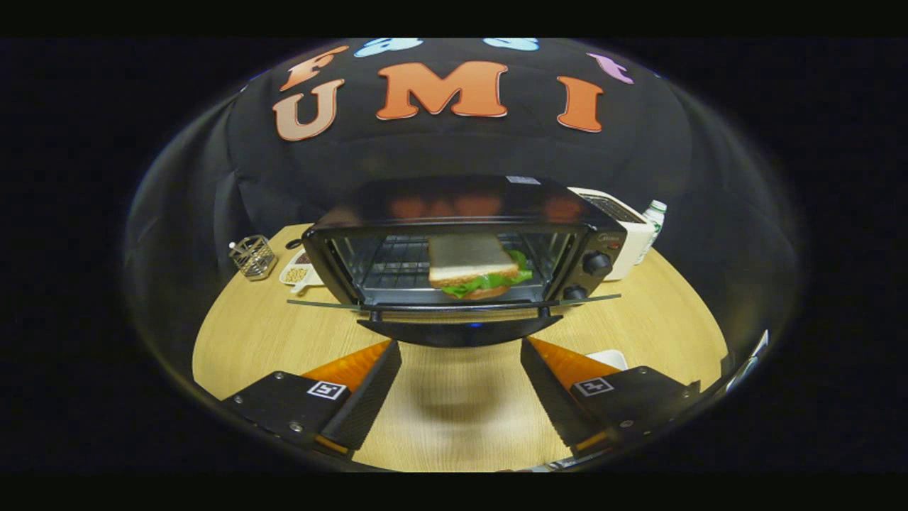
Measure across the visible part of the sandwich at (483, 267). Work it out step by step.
Actual span ~ 12.2 cm
Endpoints: (430, 267), (526, 267)
Span in the image = 526 - 430 = 96 px
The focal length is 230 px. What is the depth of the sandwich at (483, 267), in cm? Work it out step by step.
Distance = focal length * actual span / span in the image = 230 * 12.2 / 96 = 29.2 cm
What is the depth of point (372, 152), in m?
0.535
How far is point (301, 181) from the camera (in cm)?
58.1
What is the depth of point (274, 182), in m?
0.569
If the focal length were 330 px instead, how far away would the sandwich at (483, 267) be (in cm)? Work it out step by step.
Distance = focal length * actual span / span in the image = 330 * 12.2 / 96 = 41.9 cm
